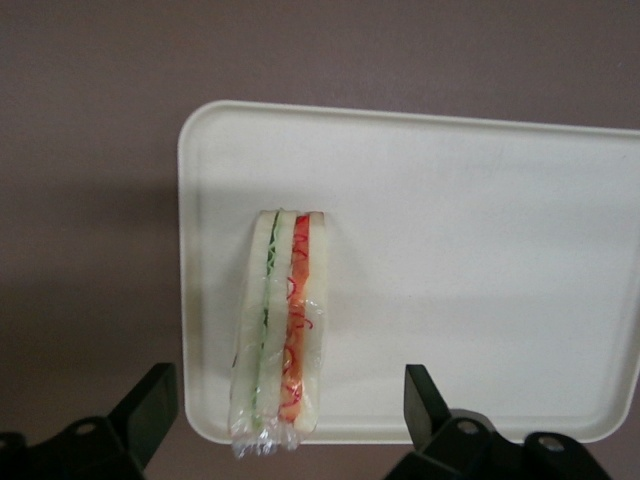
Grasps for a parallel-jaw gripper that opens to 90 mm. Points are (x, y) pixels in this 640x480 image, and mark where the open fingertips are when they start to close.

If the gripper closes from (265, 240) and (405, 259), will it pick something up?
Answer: No

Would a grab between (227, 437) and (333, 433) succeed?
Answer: No

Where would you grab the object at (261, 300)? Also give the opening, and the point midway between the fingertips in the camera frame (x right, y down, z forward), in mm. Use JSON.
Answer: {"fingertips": [[218, 327], [340, 334]], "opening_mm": 73, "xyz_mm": [-26, 52, 234]}

